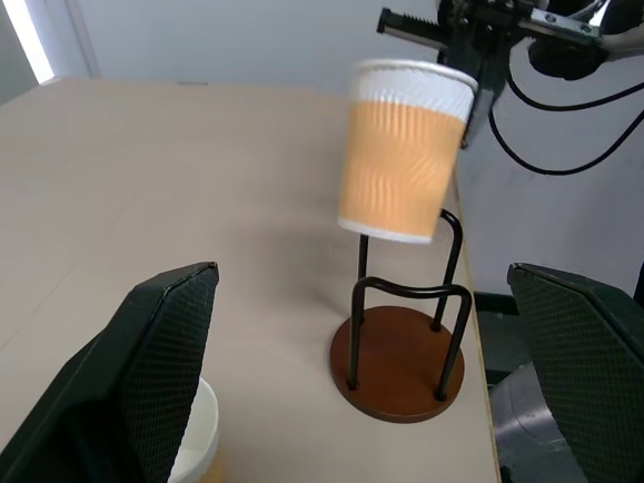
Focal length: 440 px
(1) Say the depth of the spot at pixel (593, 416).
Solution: 0.073 meters
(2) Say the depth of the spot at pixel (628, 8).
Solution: 0.340 meters
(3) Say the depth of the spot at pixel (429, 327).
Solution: 0.362 meters
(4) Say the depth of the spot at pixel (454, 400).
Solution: 0.320 meters
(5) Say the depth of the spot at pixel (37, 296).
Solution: 0.401 meters
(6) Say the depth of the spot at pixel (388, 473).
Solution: 0.284 meters
